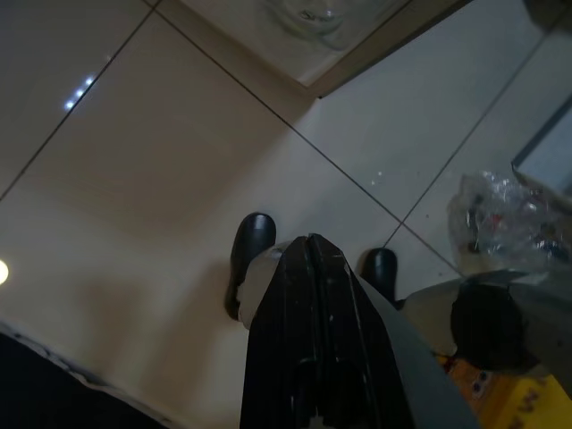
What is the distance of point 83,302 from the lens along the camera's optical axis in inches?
23.51

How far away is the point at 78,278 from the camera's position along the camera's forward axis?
1.953 feet

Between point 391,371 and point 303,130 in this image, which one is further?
point 303,130

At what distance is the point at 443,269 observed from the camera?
0.704m

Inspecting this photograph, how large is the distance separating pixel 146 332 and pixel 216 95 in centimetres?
43.0

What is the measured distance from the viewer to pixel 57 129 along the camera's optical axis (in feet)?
1.937

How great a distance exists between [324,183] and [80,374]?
0.530 meters

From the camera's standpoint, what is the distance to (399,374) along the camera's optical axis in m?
0.066

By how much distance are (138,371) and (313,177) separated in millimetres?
460

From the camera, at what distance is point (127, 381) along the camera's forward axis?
2.004 feet

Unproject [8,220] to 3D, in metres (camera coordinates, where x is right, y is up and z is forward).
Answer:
(-0.453, -0.009, 0.576)

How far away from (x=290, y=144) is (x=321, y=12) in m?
0.348

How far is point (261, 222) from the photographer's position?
0.630 metres

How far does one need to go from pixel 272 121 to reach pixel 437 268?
42.8 cm

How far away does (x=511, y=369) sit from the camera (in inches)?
12.78

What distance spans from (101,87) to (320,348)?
2.147 feet

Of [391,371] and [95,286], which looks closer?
[391,371]

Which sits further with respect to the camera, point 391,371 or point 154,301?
point 154,301

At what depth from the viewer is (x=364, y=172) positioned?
2.243 feet

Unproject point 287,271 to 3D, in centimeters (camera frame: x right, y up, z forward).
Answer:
(0.0, -1.3, 8.5)

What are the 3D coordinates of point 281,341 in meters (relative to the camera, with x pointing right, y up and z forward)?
(-0.001, -0.024, 0.068)
